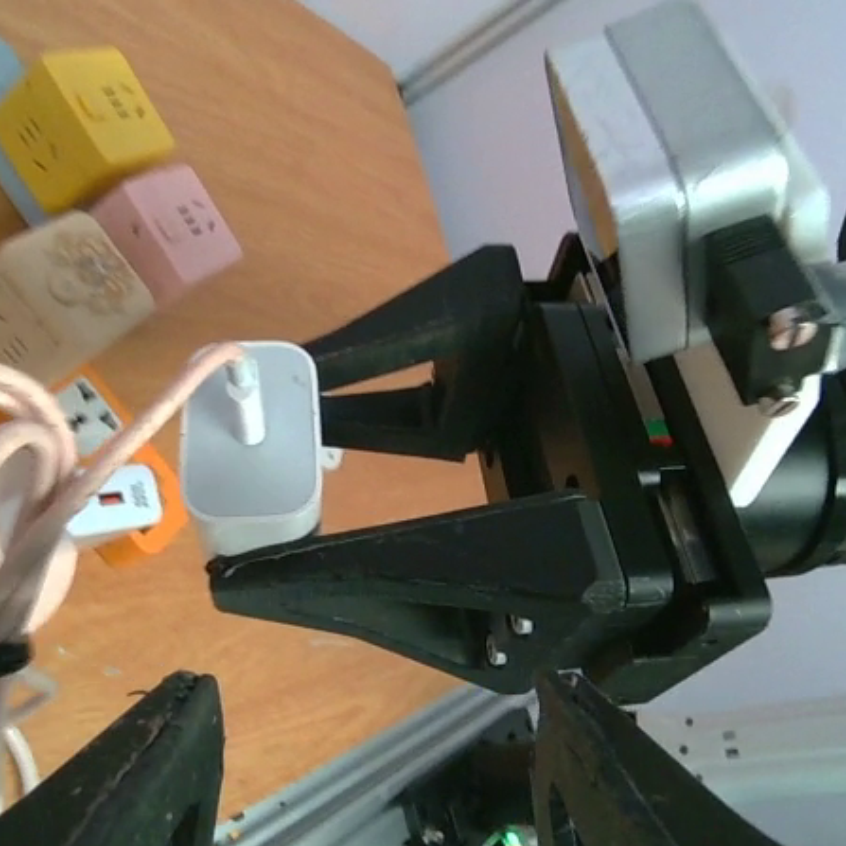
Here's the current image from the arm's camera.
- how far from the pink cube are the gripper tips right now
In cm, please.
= 34.3
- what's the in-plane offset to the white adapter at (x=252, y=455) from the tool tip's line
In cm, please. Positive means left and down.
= +2.5, -0.8
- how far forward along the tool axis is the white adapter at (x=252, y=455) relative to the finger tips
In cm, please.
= 5.9
